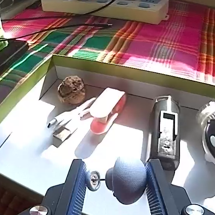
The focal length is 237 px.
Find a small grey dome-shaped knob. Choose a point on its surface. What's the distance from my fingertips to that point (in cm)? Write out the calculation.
Where the fingertips would meet: at (115, 171), depth ≈ 12.9 cm
Small grey dome-shaped knob: at (129, 181), depth ≈ 10.4 cm
Ahead = object depth - fingertip depth = 10.4 - 12.9 = -2.5 cm
Right of the fingertips ≈ 0.6 cm
Down from the fingertips ≈ -0.2 cm
Straight-line distance = √(ahead² + right² + down²) = √((-2.5)² + 0.6² + (-0.2)²) = 2.6 cm
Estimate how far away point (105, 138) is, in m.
0.213
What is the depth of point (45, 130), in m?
0.222
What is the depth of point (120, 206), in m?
0.166
